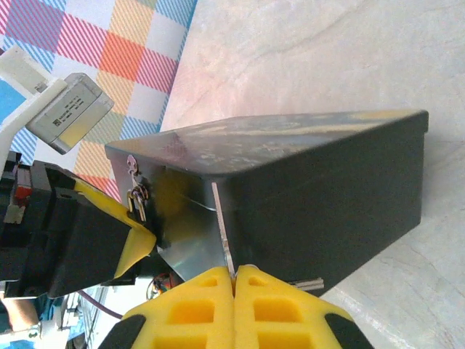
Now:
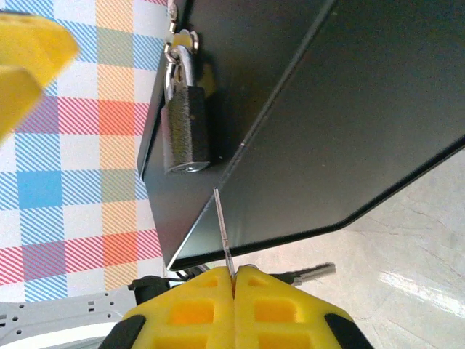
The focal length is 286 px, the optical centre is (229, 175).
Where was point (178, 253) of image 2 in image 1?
moved
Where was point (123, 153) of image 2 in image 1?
[118, 96]
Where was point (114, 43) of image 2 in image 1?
out of view
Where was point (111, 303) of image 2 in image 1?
hidden
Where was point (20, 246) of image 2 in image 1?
out of view
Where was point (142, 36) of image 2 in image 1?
out of view
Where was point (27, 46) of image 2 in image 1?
out of view
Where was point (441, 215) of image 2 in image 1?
[436, 260]
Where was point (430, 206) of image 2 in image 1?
[428, 249]
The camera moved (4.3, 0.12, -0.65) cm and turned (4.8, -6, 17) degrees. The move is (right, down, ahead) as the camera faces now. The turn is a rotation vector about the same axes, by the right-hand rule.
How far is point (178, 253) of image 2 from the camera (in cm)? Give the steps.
In image 1: it moved, so can't triangulate
Depth by eye: about 16.3 cm
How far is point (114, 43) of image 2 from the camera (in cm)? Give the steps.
In image 1: out of view, so can't triangulate
Depth by eye: about 71.2 cm
